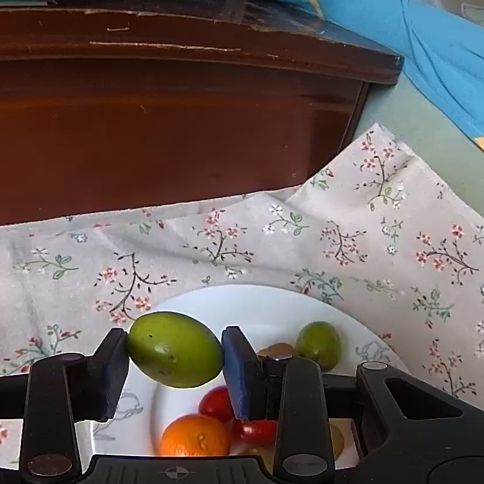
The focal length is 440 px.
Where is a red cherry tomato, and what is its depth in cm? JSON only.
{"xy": [214, 405], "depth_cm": 20.7}
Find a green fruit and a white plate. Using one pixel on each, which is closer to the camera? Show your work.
Green fruit: at (175, 350), depth ≈ 13.6 cm
White plate: at (269, 315), depth ≈ 28.0 cm
Compare the depths: 13.6 < 28.0
Closer to the camera: green fruit
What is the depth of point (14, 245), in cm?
28.6
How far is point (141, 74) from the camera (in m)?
0.27
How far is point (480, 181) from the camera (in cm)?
29.0
